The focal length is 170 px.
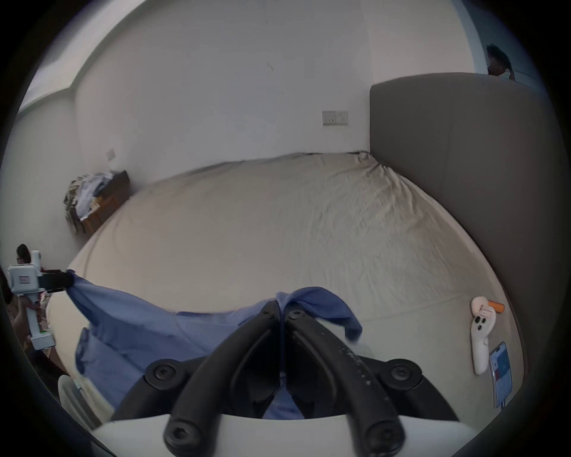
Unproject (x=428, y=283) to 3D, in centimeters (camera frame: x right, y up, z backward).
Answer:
(30.3, -11.6, -26.0)

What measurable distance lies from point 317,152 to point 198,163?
0.916 m

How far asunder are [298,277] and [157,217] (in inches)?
27.63

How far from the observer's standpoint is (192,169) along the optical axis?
118.6 centimetres

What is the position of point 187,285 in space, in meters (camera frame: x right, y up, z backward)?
(-0.228, -0.132, -0.337)

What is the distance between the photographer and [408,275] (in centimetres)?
28.8

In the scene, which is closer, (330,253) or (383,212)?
(330,253)

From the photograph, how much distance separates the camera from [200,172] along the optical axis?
1088 mm

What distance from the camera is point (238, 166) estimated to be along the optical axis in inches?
40.97

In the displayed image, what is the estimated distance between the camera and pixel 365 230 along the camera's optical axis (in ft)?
1.380

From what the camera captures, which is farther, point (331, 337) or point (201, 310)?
point (201, 310)

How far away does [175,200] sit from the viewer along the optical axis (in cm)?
75.3

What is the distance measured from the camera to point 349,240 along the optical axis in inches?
15.72

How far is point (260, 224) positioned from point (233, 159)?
87.6 cm

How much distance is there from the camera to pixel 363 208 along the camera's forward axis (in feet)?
1.648

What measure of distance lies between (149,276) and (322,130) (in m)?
1.198

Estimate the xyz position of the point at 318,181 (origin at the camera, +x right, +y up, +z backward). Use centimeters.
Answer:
(14.4, 20.7, -69.9)

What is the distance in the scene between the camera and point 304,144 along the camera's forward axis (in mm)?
1066

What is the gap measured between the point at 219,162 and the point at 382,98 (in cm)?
118.2

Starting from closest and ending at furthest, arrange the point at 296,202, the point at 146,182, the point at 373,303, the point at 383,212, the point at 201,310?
the point at 373,303 → the point at 201,310 → the point at 383,212 → the point at 296,202 → the point at 146,182

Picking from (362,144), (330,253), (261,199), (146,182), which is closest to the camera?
(330,253)

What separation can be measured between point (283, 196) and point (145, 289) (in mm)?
545

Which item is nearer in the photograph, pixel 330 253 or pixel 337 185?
pixel 330 253
